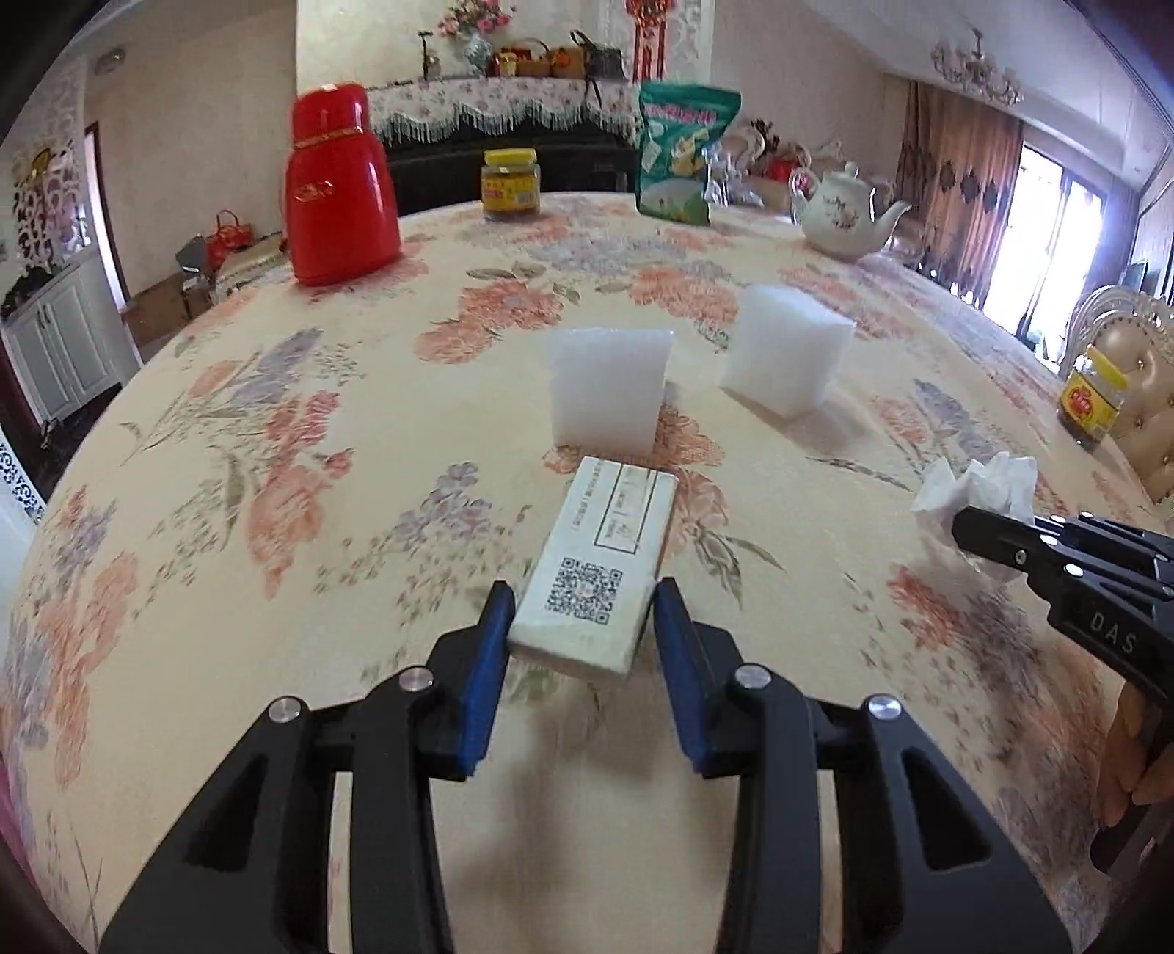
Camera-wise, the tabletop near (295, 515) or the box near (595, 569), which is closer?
The box
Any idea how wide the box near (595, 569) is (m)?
Roughly 0.032m
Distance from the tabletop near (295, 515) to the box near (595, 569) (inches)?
Roughly 6.2in
